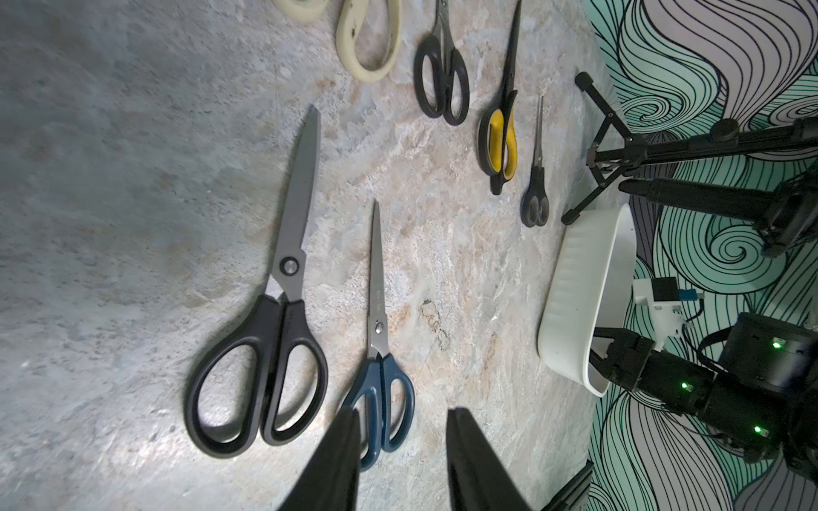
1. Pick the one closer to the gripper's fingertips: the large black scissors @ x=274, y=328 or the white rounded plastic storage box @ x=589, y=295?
The large black scissors.
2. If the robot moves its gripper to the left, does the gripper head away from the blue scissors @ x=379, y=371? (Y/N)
N.
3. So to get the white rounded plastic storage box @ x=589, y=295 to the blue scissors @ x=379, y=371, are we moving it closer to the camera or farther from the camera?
Closer.
